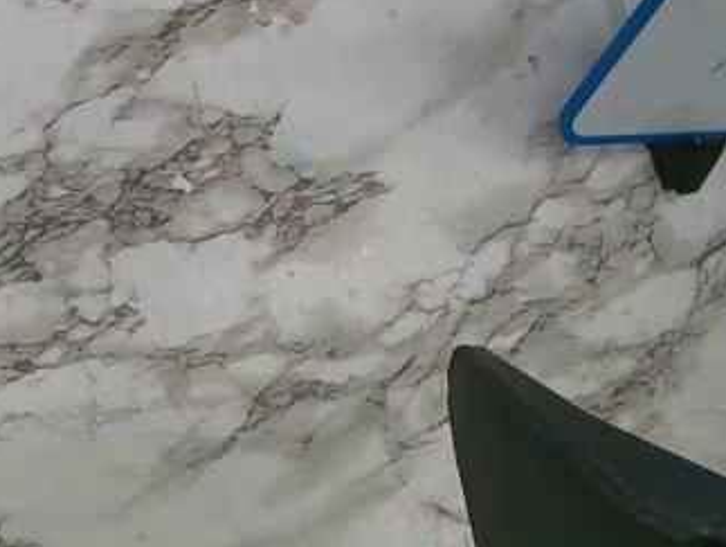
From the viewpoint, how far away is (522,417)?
0.115 metres

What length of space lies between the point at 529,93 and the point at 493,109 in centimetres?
2.3

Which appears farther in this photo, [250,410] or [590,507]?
[250,410]

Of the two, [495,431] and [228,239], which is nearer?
[495,431]

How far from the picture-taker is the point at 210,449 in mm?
330

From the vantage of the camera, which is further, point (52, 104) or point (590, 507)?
point (52, 104)

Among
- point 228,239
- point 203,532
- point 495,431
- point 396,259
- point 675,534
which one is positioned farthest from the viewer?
point 396,259

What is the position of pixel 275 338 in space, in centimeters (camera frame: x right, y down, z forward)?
(-3.5, 2.6, 34.9)

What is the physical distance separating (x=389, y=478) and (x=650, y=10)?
8.20 inches

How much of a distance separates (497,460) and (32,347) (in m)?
0.229

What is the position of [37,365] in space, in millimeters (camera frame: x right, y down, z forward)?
(-118, 34, 308)

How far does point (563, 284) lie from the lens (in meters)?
0.412

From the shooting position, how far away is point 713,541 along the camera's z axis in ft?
0.240

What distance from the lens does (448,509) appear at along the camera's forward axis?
367 mm

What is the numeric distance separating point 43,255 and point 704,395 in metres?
0.307

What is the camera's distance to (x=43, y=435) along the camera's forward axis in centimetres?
30.5

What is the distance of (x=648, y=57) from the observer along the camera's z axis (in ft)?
1.232

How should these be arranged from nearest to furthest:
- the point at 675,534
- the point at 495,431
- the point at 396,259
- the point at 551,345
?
the point at 675,534 < the point at 495,431 < the point at 396,259 < the point at 551,345

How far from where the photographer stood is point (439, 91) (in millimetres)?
404

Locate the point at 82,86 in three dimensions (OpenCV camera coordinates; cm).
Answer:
(-11.0, -7.3, 33.4)

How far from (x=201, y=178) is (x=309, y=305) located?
2.63 inches

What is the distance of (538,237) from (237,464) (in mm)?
173

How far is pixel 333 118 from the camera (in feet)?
1.241
